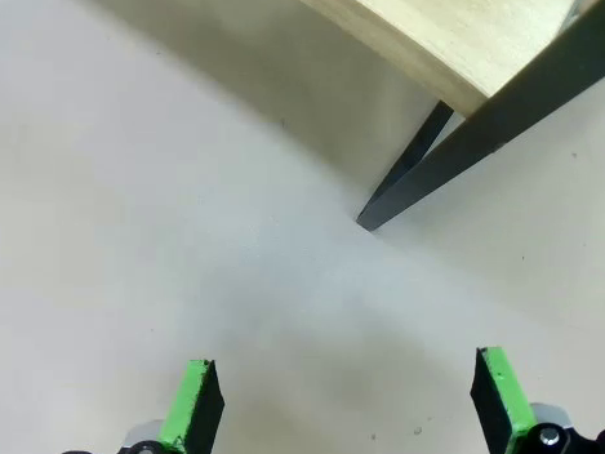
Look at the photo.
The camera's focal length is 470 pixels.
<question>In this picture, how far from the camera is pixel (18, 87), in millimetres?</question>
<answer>256 mm.</answer>
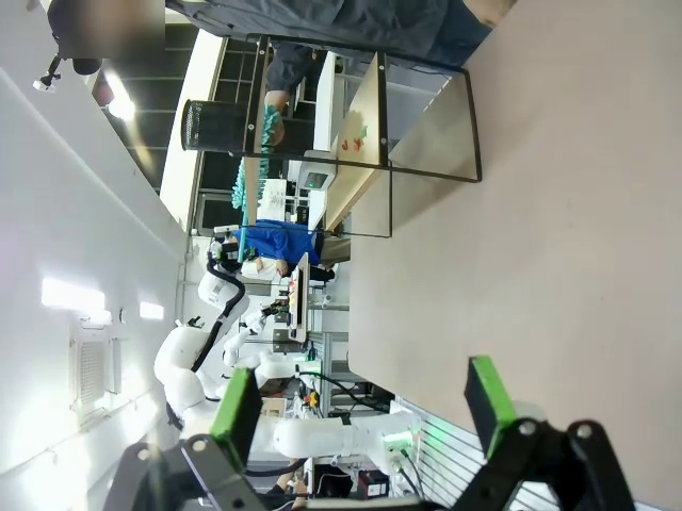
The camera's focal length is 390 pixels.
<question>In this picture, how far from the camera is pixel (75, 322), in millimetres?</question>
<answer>2321 mm.</answer>
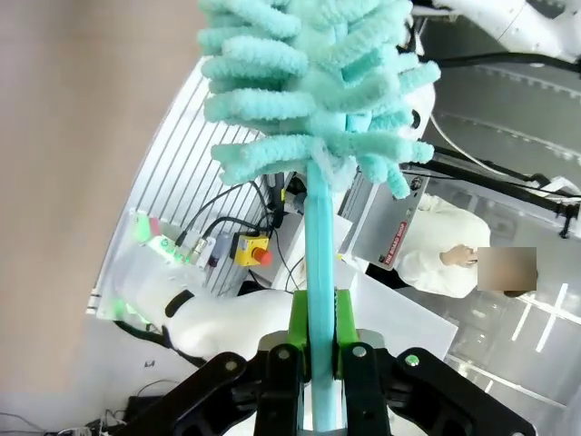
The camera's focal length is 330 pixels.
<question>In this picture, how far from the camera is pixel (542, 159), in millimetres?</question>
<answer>2084 mm.</answer>
